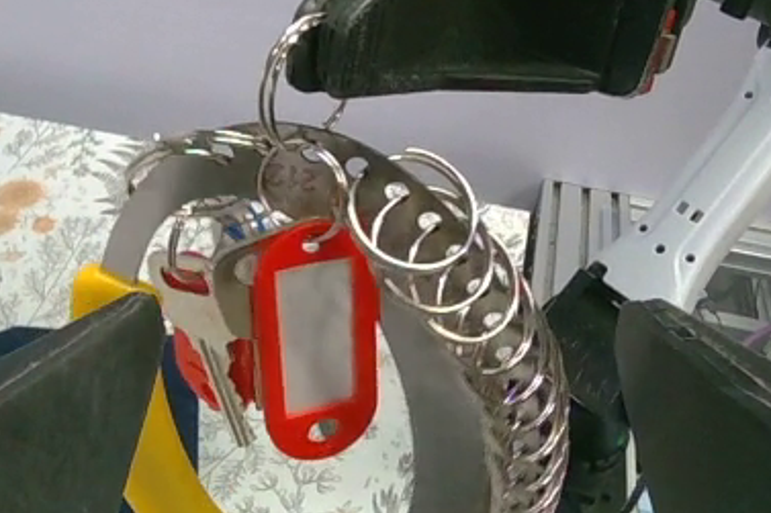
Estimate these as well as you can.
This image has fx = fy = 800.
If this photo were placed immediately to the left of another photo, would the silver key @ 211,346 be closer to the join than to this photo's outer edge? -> no
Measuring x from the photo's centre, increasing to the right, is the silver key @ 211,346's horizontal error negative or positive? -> negative
